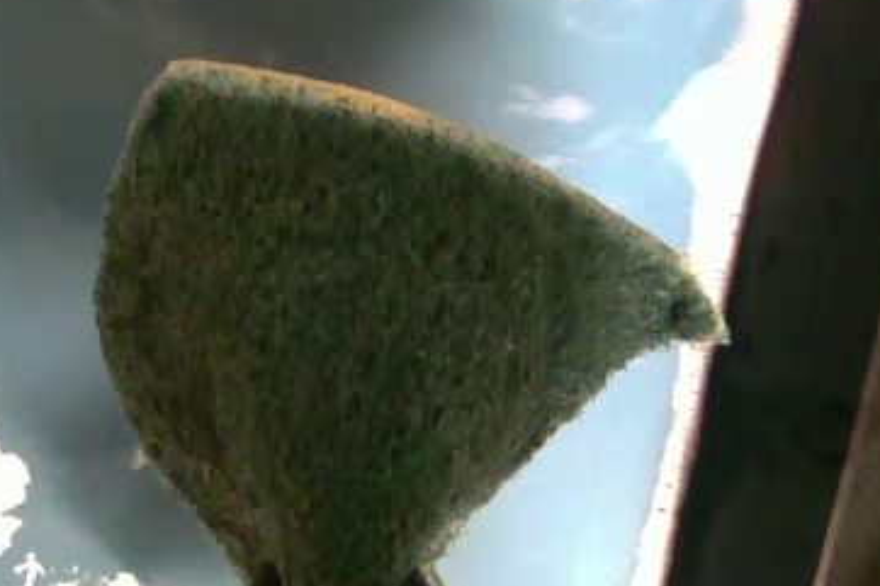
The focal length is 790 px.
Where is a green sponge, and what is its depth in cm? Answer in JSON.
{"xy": [378, 300], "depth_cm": 7.9}
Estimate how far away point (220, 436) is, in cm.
8.6
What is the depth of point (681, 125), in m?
0.16
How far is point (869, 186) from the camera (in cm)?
14.4
